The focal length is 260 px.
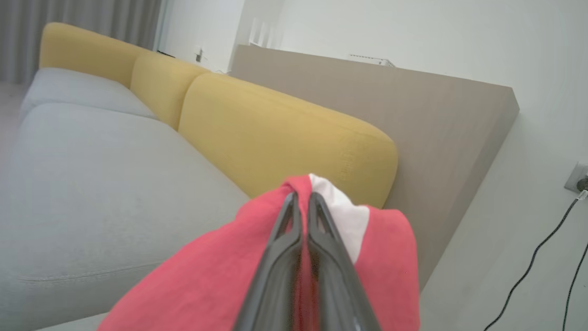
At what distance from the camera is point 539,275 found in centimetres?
74.4

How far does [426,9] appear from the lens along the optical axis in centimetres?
109.7

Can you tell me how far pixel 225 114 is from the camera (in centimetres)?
108.1

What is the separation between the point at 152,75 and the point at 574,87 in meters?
2.109

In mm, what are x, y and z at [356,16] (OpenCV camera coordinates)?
(326, -770, 1350)

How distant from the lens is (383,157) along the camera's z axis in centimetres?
73.9

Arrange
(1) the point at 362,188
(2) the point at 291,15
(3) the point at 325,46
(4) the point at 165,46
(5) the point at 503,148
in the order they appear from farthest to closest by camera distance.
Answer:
1. (4) the point at 165,46
2. (2) the point at 291,15
3. (3) the point at 325,46
4. (5) the point at 503,148
5. (1) the point at 362,188

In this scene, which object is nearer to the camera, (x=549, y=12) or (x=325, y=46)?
(x=549, y=12)

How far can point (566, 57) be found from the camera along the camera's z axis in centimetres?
75.1

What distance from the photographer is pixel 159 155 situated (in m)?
0.845

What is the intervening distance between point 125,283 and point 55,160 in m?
0.415

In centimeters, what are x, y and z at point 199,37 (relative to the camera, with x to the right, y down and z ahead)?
(-73.5, -99.2, 206.0)

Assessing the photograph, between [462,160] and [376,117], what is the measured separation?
32.4cm

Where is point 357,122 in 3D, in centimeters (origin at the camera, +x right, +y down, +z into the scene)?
(18.5, -12.3, 74.3)

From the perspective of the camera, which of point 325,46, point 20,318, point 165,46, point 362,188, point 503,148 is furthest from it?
point 165,46

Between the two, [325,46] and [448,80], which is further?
[325,46]

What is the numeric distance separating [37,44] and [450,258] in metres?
3.598

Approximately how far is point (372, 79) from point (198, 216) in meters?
0.769

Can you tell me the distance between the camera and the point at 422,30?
43.46 inches

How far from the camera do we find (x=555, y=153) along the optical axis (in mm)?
747

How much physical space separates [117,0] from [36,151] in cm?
279.8

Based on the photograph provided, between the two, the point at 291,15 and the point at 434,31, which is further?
the point at 291,15

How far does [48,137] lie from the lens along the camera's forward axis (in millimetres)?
734
